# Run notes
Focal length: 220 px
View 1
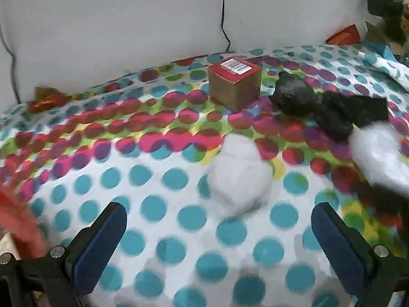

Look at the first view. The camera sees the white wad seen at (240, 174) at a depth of 0.166 meters.
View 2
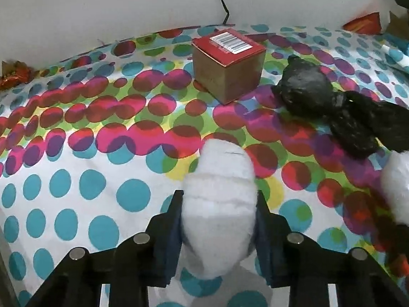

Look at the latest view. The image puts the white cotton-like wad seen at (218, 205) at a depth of 0.100 meters.
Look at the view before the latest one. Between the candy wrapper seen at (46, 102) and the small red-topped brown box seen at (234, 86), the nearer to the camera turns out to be the small red-topped brown box.
